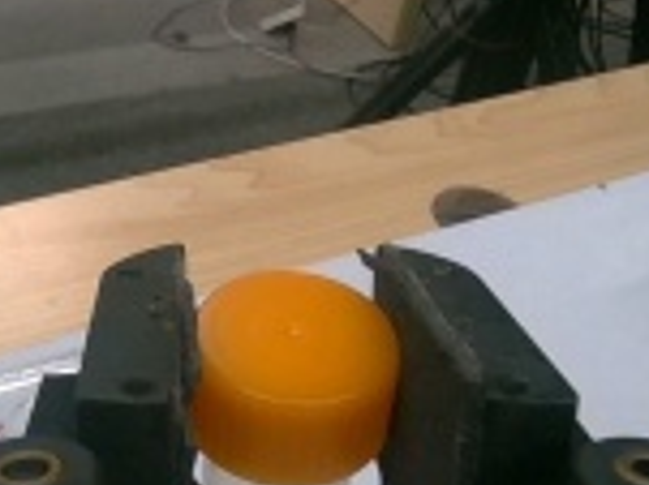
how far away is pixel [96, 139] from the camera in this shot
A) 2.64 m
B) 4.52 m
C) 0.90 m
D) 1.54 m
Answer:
D)
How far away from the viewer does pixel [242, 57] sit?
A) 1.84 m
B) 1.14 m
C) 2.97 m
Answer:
A)
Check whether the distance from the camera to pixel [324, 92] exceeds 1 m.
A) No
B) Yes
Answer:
B)
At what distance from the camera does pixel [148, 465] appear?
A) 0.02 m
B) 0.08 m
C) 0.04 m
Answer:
B)
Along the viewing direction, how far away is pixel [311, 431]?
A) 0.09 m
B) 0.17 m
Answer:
A)
